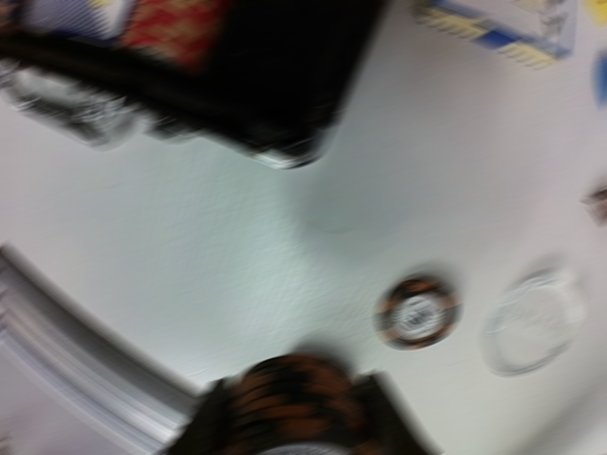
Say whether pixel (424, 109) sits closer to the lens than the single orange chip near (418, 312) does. Yes.
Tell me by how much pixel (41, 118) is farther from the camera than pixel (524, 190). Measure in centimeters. Looks like 2.9 cm.
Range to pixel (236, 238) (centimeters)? Close to 16.3 cm.
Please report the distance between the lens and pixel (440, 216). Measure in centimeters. It's roughly 14.4 cm from the lens.
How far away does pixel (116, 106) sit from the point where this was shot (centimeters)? Approximately 11.8 cm.
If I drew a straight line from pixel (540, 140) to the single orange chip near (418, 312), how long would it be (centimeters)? Somewhere around 10.7 cm.
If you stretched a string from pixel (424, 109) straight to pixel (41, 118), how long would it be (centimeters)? Looks like 22.9 cm.
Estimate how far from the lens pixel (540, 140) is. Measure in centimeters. 12.4 cm from the camera.
